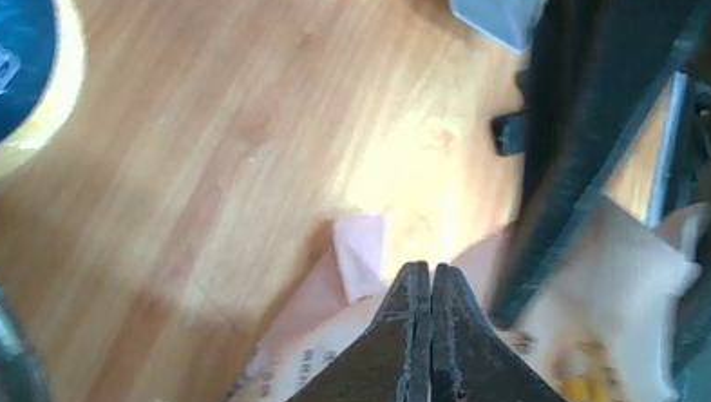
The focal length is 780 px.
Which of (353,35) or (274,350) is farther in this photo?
(353,35)

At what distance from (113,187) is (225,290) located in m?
0.057

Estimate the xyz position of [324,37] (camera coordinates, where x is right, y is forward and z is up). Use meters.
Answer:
(-0.013, 0.359, 0.075)

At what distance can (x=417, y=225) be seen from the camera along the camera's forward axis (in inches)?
14.72

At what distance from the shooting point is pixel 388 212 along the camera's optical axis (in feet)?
1.196

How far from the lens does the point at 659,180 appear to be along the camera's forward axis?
515mm

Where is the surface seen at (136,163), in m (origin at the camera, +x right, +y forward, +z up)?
(-0.079, 0.295, 0.014)

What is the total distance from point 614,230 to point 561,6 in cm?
5.6

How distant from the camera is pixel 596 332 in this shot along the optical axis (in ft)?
0.501

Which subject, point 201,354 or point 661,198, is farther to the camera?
point 661,198

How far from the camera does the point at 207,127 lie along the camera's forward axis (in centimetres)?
31.6

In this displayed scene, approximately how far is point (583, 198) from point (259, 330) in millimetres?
194

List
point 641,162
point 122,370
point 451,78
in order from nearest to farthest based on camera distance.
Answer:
point 122,370 → point 451,78 → point 641,162

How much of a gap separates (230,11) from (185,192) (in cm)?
8.1

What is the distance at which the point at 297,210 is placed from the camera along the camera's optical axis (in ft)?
1.098

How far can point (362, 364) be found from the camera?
0.095 meters

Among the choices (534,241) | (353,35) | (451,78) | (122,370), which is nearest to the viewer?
(534,241)

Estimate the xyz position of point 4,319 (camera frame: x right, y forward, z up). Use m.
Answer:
(-0.085, 0.200, -0.029)

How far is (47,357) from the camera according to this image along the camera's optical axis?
266mm

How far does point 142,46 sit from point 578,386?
219 millimetres

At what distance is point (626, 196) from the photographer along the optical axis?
487mm

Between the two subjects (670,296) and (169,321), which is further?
(169,321)
